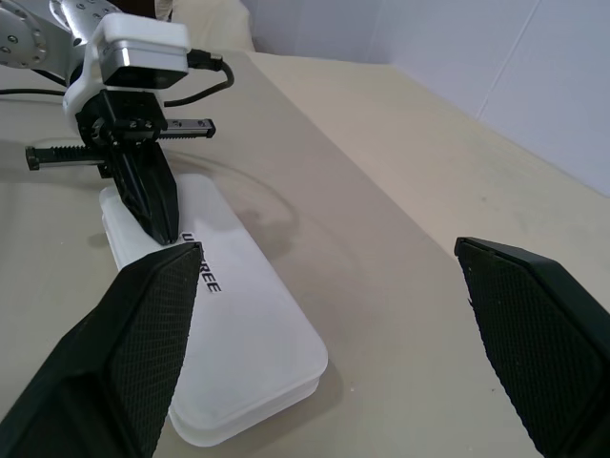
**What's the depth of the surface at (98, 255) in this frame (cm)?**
25.6 centimetres

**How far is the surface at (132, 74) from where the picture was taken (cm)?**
20.9 centimetres

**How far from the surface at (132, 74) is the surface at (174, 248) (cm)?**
16.2 centimetres

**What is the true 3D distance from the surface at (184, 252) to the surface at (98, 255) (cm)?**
20.0 centimetres

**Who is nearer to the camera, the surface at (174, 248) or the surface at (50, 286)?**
the surface at (174, 248)

